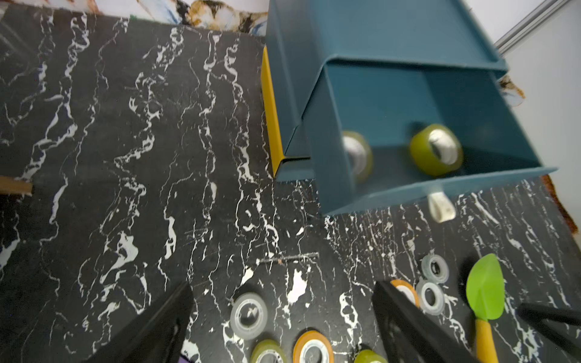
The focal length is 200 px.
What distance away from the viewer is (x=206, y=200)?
30.7cm

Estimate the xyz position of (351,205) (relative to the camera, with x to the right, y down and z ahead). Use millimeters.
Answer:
(47, 19, 142)

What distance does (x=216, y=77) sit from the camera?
0.389 m

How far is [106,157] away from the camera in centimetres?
29.7

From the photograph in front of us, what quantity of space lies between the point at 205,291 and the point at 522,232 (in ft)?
2.017

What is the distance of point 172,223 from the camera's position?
0.287 m

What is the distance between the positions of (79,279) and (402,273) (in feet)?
1.479

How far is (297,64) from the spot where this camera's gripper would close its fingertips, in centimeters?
18.6

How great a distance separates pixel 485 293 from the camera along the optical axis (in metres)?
0.342

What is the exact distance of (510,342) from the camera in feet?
1.089

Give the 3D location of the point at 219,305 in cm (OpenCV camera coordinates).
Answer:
(-8.4, 15.7, 26.5)

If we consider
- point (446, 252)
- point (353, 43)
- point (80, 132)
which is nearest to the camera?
point (353, 43)

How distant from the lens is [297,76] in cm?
20.1

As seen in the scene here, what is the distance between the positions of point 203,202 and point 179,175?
5.5cm

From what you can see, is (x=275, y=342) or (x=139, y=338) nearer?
(x=139, y=338)

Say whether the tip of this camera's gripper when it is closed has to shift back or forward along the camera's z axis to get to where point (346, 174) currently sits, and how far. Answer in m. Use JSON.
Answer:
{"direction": "forward", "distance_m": 0.043}

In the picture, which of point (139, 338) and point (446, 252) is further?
point (446, 252)

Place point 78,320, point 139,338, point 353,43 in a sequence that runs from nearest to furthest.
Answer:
1. point 139,338
2. point 353,43
3. point 78,320

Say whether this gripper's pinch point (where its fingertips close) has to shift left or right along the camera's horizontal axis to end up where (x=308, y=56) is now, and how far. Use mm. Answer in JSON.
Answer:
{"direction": "right", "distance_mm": 21}

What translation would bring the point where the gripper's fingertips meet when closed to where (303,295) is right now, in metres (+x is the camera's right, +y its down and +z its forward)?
(0.027, 0.108, 0.195)

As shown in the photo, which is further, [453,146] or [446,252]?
[446,252]

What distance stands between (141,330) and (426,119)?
0.299 metres

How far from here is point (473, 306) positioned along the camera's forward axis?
334 mm

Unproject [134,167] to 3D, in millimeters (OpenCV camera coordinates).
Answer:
(-222, -13, 301)

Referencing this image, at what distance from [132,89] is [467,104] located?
1.556 feet

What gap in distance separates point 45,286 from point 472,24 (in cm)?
53.2

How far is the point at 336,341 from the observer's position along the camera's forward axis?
0.916ft
